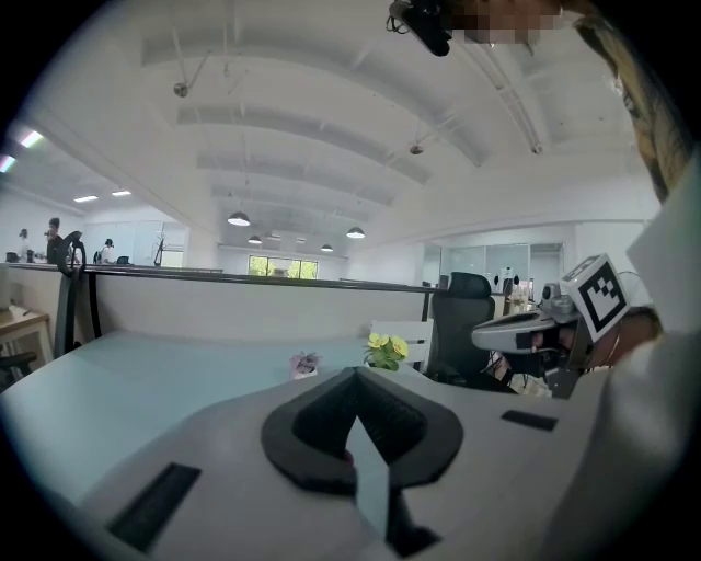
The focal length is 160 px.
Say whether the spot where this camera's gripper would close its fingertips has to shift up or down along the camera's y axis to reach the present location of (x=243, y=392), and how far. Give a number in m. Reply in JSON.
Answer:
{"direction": "down", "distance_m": 0.210}

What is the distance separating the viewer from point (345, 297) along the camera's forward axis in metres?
0.77

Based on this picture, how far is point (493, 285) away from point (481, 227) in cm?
202.1

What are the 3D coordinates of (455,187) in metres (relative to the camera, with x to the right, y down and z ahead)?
(2.180, -2.038, 2.937)

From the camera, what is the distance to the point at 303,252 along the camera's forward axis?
216.93 inches

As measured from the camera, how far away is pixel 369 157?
9.579 feet

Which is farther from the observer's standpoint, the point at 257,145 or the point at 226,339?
the point at 257,145

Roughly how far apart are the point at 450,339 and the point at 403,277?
3.63m

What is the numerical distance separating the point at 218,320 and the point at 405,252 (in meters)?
4.50

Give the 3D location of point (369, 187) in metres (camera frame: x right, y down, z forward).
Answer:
(0.428, -2.538, 4.054)

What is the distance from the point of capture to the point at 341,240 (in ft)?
18.74

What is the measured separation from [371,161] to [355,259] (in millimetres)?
3075

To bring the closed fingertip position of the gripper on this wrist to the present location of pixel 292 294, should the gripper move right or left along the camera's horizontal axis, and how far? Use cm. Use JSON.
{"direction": "left", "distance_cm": 26.2}

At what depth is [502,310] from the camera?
1.72 metres

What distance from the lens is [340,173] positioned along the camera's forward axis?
3.62 m

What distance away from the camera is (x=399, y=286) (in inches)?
36.40

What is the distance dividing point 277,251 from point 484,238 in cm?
616.6

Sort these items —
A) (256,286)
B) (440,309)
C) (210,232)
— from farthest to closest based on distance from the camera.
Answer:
(210,232) > (440,309) > (256,286)

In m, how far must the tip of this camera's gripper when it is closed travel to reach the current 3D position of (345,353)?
0.55

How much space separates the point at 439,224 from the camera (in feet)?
10.91

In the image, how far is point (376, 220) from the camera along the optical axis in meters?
5.26

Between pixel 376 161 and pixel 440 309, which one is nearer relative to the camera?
pixel 440 309

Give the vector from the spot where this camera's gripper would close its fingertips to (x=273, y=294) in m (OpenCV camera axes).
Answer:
(-0.335, -0.005, 0.520)

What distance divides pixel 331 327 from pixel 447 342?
0.76m

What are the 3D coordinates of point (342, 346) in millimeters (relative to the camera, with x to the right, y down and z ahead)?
(-48, 273, 670)

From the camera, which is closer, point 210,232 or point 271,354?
point 271,354

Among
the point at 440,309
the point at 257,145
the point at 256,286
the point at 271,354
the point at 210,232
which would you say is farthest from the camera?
the point at 210,232
